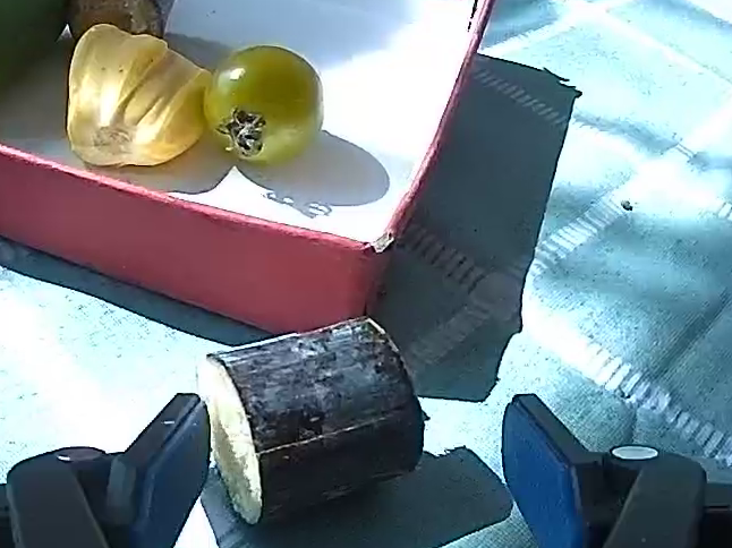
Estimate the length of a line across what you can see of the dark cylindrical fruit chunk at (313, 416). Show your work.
True size ≈ 3.1 cm
Opposite edges: (293, 334), (333, 496)
Size in the image = √((333 − 293)² + (496 − 334)²) = 167 px
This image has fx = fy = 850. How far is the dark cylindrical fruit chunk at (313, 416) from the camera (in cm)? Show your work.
Depth = focal length × true size / size in the image = 850 × 3.1 / 167 = 15.8 cm
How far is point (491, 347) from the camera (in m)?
0.210
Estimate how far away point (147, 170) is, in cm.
23.9
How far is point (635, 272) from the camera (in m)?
0.246
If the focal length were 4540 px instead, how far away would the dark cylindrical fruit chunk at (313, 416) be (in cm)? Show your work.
Depth = focal length × true size / size in the image = 4540 × 3.1 / 167 = 84.3 cm
